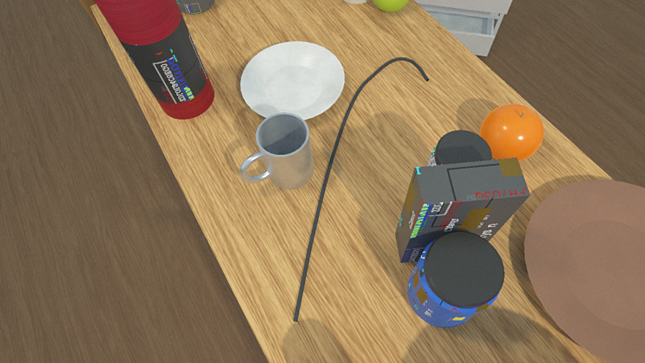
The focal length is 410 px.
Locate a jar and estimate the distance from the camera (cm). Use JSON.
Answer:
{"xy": [455, 279], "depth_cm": 39.7}

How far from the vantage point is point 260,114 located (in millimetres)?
621

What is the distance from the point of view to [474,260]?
1.327ft

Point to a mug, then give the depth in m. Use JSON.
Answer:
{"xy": [282, 141], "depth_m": 0.590}

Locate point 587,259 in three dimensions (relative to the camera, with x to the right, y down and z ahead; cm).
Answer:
(33.0, 9.7, 51.3)

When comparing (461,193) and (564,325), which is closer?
(461,193)

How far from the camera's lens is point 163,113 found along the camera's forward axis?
0.66m

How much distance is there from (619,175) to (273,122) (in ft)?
4.79

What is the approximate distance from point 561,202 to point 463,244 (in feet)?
0.70

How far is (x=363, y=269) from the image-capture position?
0.53m

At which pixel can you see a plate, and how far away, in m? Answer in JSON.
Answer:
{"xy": [292, 80], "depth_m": 0.673}

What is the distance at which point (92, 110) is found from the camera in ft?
5.68

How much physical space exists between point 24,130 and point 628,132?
2394 mm

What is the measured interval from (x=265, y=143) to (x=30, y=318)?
1.27 metres

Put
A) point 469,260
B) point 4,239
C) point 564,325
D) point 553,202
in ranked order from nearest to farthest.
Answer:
point 469,260 < point 564,325 < point 553,202 < point 4,239

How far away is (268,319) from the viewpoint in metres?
0.50

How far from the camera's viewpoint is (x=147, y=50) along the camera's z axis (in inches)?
20.57

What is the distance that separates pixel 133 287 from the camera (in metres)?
1.37

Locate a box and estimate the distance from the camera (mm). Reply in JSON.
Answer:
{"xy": [458, 202], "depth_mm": 371}

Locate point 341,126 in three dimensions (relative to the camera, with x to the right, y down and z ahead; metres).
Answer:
(0.029, -0.084, 0.624)

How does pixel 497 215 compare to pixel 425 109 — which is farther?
pixel 425 109
